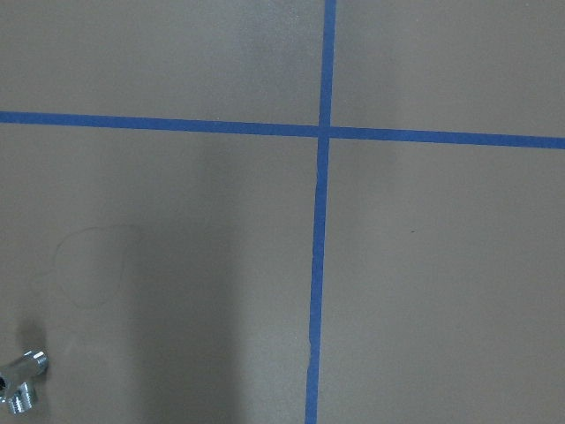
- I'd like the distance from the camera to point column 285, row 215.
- 35.7 centimeters.
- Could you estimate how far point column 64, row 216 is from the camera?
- 35.4 centimeters.
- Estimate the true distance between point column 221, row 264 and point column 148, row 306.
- 7.2 centimeters.
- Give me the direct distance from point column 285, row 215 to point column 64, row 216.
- 19.2 centimeters.
